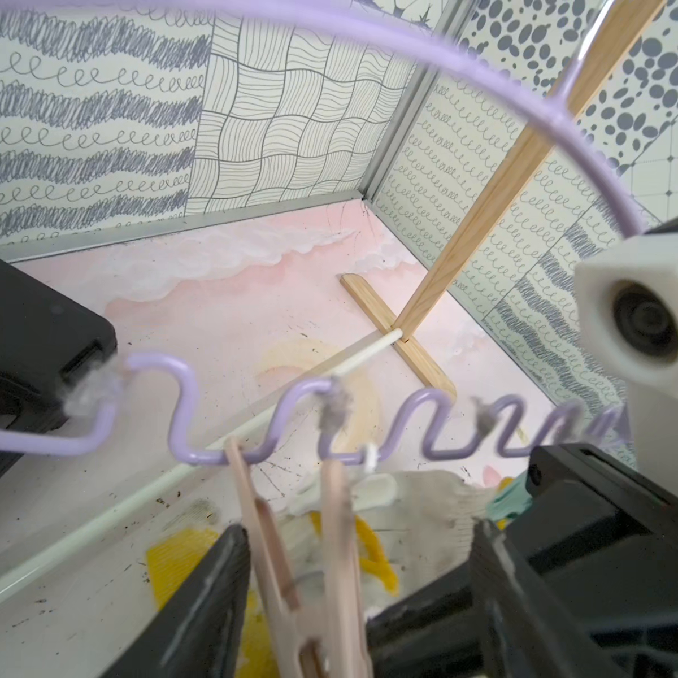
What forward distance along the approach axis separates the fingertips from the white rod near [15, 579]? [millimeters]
The approach depth from the fingertips to the white rod near [15, 579] is about 75 millimetres.
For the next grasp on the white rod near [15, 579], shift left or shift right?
The side of the gripper that the white rod near [15, 579] is on is the left.
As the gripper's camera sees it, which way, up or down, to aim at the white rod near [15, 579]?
Judging by the wrist camera, the tool tip reaches alignment with the white rod near [15, 579] by moving down.
